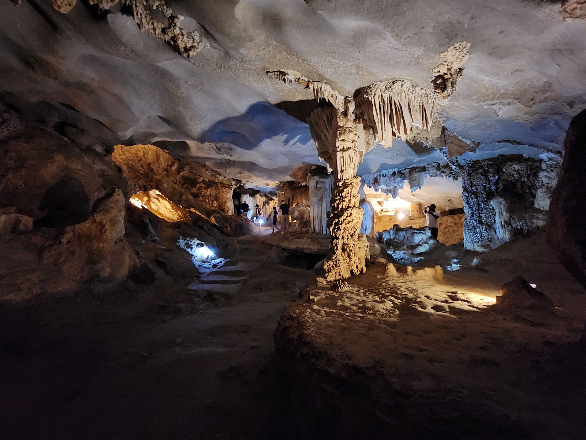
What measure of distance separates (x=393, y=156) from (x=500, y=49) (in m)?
6.56

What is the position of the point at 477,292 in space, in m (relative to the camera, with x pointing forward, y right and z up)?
(5.46, 3.76, -1.47)

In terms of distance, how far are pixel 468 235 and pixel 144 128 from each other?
13.3 m

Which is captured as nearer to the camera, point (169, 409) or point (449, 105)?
point (169, 409)

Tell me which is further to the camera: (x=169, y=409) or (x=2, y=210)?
(x=2, y=210)

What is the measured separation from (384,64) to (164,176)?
1329cm

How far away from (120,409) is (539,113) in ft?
31.6

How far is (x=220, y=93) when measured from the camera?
6484 mm

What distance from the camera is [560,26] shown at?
372 cm

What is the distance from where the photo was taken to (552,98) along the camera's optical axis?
5.62 metres

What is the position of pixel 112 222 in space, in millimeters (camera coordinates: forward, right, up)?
(6223, -4168, -50)

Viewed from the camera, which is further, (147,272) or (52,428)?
(147,272)

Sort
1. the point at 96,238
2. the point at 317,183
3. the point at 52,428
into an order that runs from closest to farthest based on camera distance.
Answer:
the point at 52,428
the point at 96,238
the point at 317,183

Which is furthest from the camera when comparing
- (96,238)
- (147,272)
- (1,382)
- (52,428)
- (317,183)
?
(317,183)

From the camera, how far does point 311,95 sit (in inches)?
245

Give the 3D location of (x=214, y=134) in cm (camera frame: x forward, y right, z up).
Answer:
(860, -251, 273)

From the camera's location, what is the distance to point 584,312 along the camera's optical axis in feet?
13.5

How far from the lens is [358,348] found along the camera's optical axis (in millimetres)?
2666

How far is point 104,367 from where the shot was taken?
373 centimetres

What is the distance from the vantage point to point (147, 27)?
14.7ft

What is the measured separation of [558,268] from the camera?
7332mm

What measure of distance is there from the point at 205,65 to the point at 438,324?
6043 mm

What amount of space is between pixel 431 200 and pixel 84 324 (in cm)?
1856
